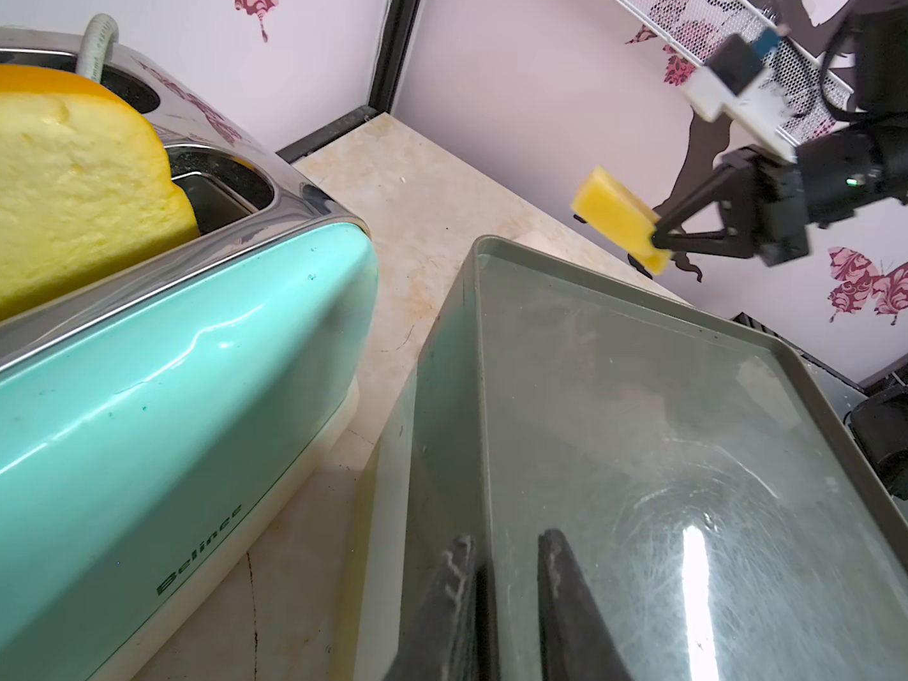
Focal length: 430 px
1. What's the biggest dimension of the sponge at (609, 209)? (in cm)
10 cm
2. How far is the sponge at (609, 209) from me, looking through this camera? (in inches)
14 in
